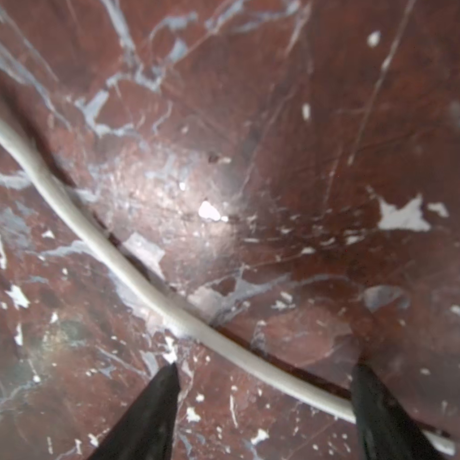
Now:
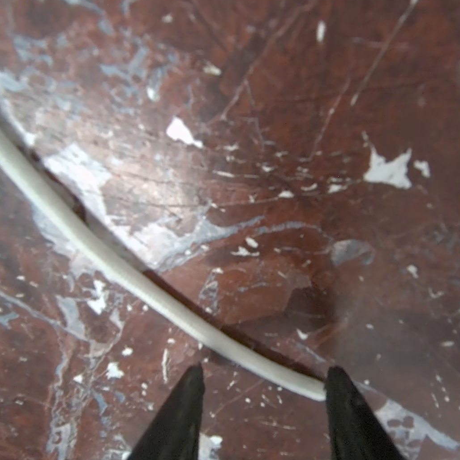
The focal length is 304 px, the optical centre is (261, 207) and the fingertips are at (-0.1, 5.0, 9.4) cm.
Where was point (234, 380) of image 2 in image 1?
[298, 426]
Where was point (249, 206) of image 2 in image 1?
[277, 264]
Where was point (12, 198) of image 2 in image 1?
[100, 277]
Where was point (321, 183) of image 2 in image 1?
[338, 237]
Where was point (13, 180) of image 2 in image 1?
[100, 264]
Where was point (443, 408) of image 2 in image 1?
out of view
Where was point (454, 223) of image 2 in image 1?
out of view
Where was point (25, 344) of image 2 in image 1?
[123, 391]
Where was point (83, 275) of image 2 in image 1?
[156, 333]
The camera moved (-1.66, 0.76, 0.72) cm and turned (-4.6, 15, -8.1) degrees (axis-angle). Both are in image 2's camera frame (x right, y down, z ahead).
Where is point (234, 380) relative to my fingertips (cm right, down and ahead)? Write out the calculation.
Same point in image 1: (298, 426)
Lens distortion: small
With the camera's turn undone = (298, 426) rotated by (4.6, -15, 8.1) degrees = (190, 391)
Shift in x = 190 - 234 = -44 px
Pixels from centre = 190 - 261 = -71 px
Depth = (focal length * move right - pixels from centre * move ahead) / shift = (304 * (-1.66) - (-71) * 0.72) / (-44) = (-504.64 - (-51.12)) / (-44) = -453.52 / (-44) = 10.3 cm
Right of the camera ≈ -0.9 cm
Down from the camera ≈ 5.5 cm
Offset = (right, down, depth) - fingertips = (-0.9, 5.5, 10.3) - (-0.1, 5.0, 9.4) = (-0.8, 0.5, 0.9) cm
If I closed now, would that point be between the fingertips? maybe
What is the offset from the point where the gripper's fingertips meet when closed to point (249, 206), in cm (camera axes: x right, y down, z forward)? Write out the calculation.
Same point in image 1: (277, 264)
Lens distortion: small
With the camera's turn undone = (277, 264) rotated by (4.6, -15, 8.1) degrees = (190, 236)
Shift in x = 190 - 249 = -59 px
Pixels from centre = 190 - 261 = -71 px
Depth = (focal length * move right - pixels from centre * move ahead) / shift = (304 * (-1.66) - (-71) * 0.72) / (-59) = (-504.64 - (-51.12)) / (-59) = -453.52 / (-59) = 7.7 cm
Right of the camera = (x - centre x) * depth / focal length = (249 - 261) * 7.7 / 304 = -0.3 cm
Down from the camera = (y - centre y) * depth / focal length = (206 - 207) * 7.7 / 304 = 0.0 cm
Offset = (right, down, depth) - fingertips = (-0.3, 0.0, 7.7) - (-0.1, 5.0, 9.4) = (-0.2, -5.0, -1.7) cm
If I closed now, would that point be between the fingertips? no
